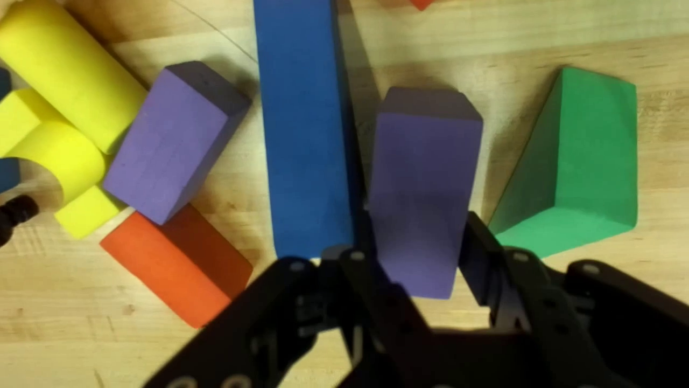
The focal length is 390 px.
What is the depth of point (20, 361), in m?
0.328
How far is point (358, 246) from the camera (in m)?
0.134
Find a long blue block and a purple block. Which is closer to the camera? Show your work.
Long blue block: at (314, 171), depth: about 17.5 cm
Purple block: at (429, 130), depth: about 13.5 cm
Compare the depths: 13.5 < 17.5
Closer to the camera: purple block
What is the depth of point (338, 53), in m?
0.188
